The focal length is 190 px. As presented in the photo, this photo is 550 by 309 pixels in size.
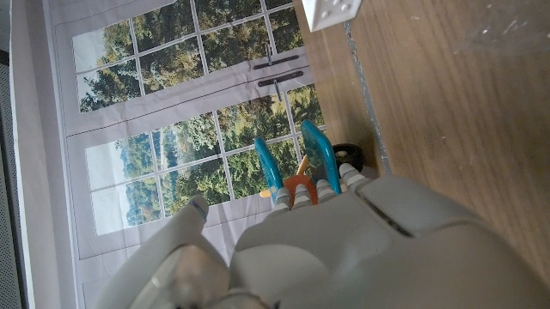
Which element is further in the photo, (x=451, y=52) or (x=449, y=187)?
(x=449, y=187)

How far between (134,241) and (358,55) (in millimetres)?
653

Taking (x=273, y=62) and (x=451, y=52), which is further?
(x=273, y=62)

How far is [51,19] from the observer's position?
61.6 centimetres

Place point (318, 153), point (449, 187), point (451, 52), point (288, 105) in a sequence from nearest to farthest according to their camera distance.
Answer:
point (451, 52)
point (449, 187)
point (318, 153)
point (288, 105)

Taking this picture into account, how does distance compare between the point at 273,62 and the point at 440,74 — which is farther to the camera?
the point at 273,62

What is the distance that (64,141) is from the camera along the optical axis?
57.4 cm

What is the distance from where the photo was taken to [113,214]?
0.540m

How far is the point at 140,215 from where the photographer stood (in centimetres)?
53.2

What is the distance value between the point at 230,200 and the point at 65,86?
613mm

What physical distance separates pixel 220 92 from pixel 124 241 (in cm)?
46.6

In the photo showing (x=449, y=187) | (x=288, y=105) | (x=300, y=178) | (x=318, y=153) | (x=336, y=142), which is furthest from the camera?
(x=288, y=105)

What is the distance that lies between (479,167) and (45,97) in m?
0.975

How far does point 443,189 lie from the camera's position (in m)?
0.153

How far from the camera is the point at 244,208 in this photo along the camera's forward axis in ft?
1.673

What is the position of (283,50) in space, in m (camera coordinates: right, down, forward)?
(0.034, -0.278, 0.530)

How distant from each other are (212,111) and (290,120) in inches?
8.61

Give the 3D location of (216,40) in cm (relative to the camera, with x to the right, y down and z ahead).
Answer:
(-15.4, -31.3, 54.8)

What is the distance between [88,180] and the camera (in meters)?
0.556

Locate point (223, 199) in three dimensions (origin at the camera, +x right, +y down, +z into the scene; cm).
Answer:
(-12.9, 9.9, 51.5)

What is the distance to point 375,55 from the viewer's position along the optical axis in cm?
20.1

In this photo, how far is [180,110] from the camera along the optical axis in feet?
1.784

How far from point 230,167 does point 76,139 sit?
0.480 meters
